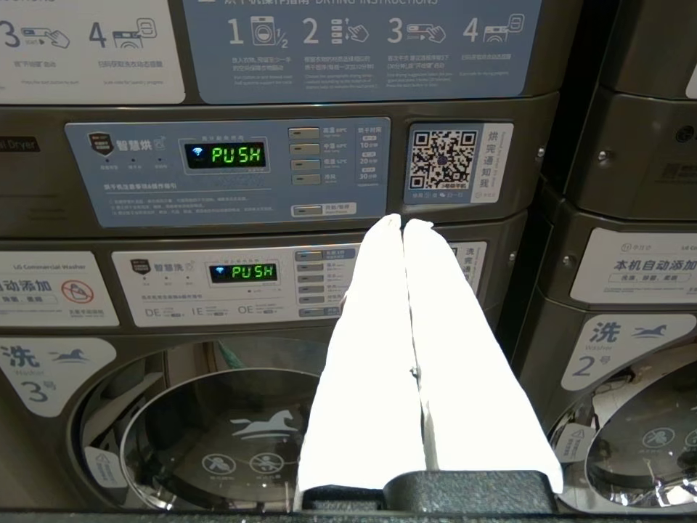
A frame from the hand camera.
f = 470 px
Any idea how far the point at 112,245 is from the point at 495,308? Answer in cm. around 45.0 centimetres
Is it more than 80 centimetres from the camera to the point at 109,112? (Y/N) N
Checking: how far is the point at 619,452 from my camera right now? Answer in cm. around 80.1 centimetres
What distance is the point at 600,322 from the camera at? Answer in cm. around 60.8 centimetres
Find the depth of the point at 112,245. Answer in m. around 0.487 metres
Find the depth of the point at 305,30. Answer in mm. around 378 millimetres
